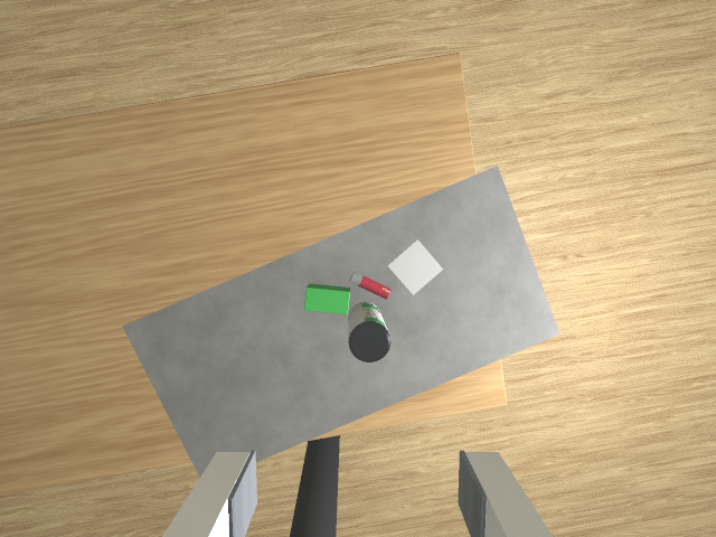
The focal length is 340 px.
Question: Sideways distance, fingertips to the spot at x=266, y=329?
Answer: 14.7 cm left.

Question: Where do I need to move, side to side and up and down, to be pointing at the battery seen at x=369, y=285?
Answer: 1.9 cm right, 1.5 cm up.

Question: Do the fingers need to come up or go down in the wrist cam's view to aim at the tile seen at x=415, y=266?
Answer: Up.

Question: From the fingertips, how far forward (along the gripper axis) is the tile seen at x=415, y=266?
Answer: Approximately 41.9 cm.

